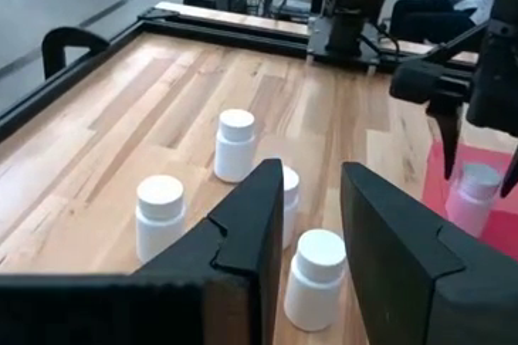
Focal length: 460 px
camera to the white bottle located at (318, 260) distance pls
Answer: 31.8 cm.
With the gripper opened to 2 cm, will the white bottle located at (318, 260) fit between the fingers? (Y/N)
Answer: N.
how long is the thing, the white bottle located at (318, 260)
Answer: It's 7.7 cm long.
